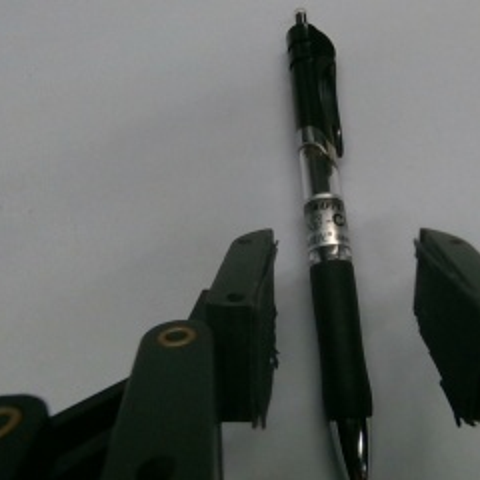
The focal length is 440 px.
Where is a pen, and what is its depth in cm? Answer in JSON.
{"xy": [347, 399], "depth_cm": 10.5}
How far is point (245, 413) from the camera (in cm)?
7.3
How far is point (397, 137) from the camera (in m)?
0.143
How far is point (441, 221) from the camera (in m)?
0.132
